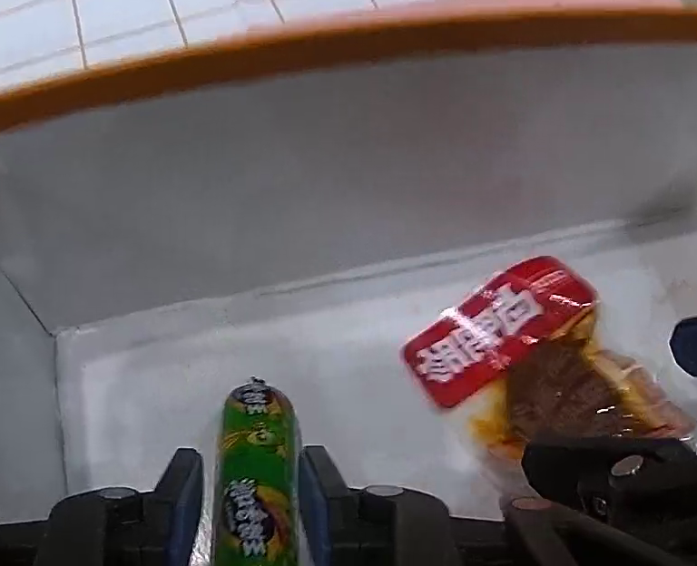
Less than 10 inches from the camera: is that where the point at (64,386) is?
Yep
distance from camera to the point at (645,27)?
6.5 inches from the camera.
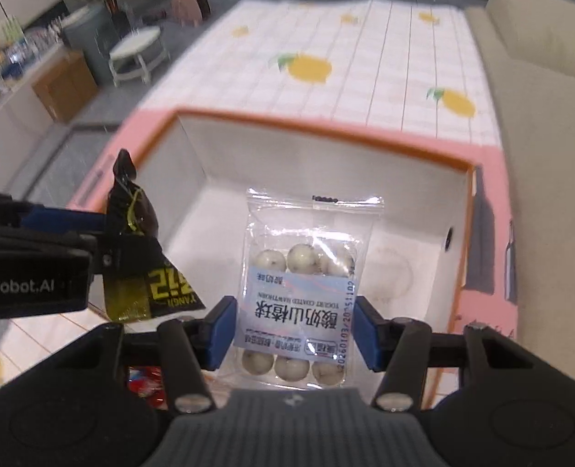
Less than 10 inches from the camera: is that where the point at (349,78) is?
Nope
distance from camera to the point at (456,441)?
1.7 inches from the camera.
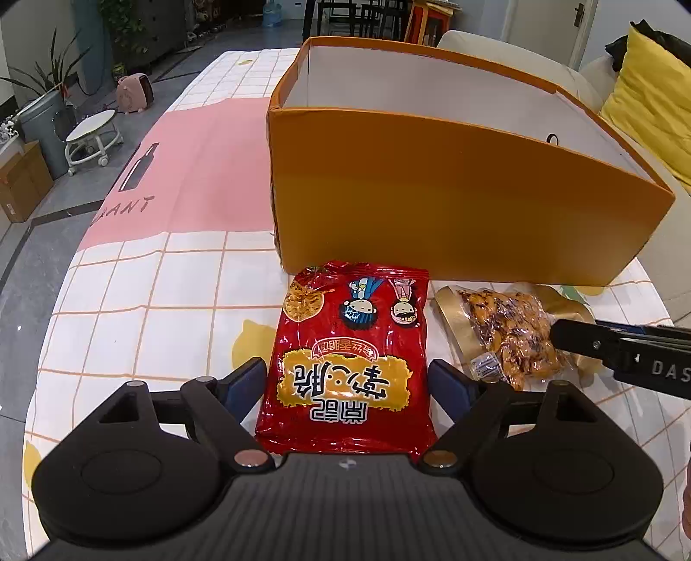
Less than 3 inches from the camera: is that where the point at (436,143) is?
Nope
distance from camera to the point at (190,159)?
11.6 inches from the camera.
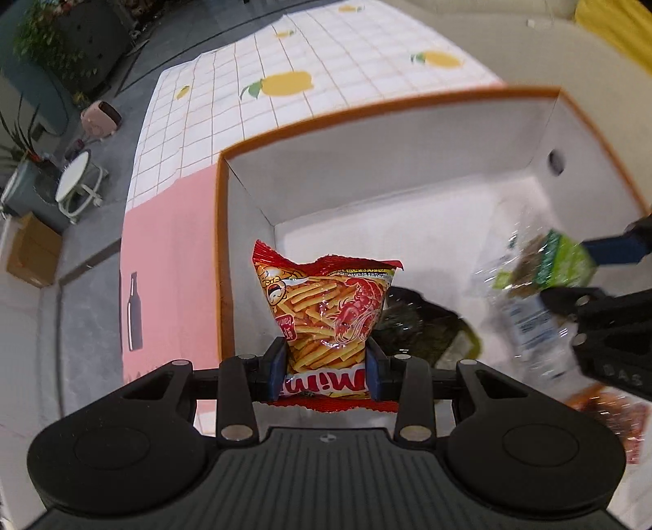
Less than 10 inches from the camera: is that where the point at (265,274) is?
Yep
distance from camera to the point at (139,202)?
14.9 inches from the camera.
